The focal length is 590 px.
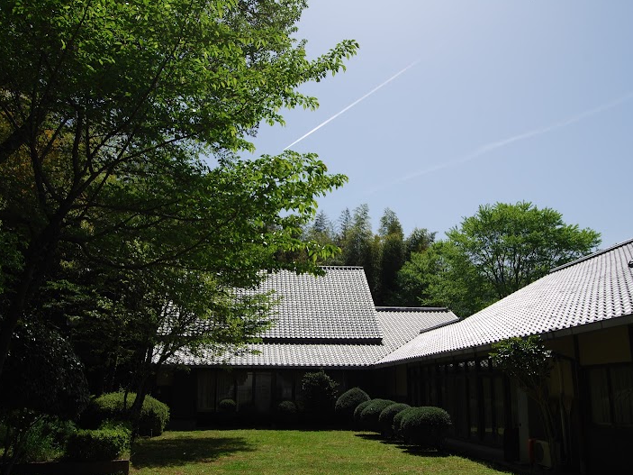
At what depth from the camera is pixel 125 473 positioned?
11.6m

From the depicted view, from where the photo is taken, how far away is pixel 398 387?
23.3m

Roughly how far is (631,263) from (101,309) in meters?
14.5

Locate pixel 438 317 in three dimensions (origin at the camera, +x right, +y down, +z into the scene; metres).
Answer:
(6.51, 4.26, 30.97)

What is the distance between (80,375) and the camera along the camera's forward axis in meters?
8.68

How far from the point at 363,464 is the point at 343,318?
14.7 m

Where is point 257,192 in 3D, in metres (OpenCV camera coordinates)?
(-0.71, -0.55, 7.14)

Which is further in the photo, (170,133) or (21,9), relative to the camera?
(170,133)

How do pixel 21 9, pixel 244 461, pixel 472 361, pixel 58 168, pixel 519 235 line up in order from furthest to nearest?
pixel 519 235, pixel 472 361, pixel 244 461, pixel 58 168, pixel 21 9

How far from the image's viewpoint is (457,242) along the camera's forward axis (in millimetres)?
43514

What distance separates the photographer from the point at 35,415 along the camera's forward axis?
8.92m

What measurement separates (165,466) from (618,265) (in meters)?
11.4

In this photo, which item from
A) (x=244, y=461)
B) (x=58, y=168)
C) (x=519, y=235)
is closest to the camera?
(x=58, y=168)

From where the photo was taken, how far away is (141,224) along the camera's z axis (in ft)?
25.5

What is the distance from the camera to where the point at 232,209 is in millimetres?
7096

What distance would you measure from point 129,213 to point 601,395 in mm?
8820

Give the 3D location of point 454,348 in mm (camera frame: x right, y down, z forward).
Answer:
(3434, 2760, 14511)

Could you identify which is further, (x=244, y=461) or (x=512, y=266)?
(x=512, y=266)

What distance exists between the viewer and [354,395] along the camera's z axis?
73.6 ft

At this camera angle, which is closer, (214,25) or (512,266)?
(214,25)

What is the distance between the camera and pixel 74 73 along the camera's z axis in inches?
256

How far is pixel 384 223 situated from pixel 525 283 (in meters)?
18.6

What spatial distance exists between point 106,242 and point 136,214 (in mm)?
649
